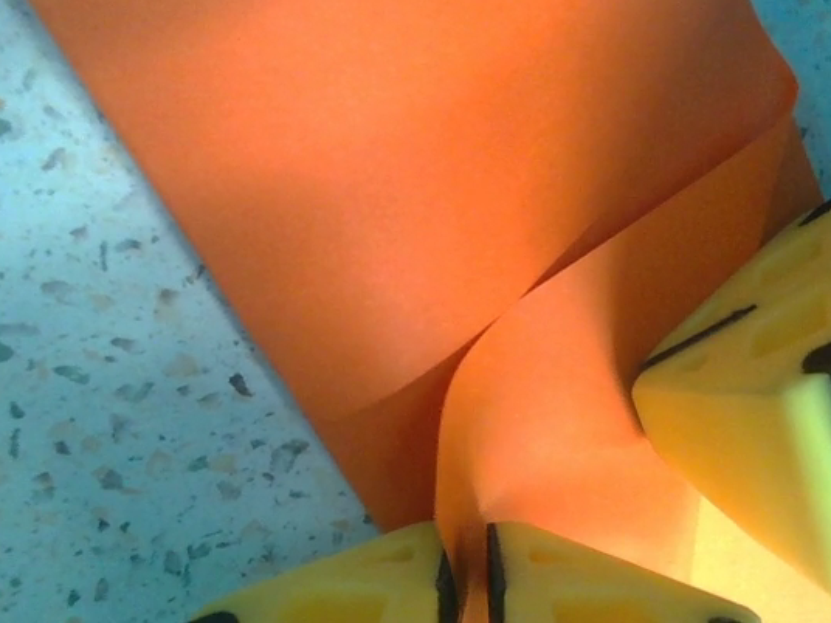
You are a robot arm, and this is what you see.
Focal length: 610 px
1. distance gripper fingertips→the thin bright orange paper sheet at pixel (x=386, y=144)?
6 cm
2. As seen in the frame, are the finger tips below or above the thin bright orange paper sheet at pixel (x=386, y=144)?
below
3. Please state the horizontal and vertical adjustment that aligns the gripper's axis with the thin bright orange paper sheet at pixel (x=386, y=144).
left by 1 cm; up by 6 cm
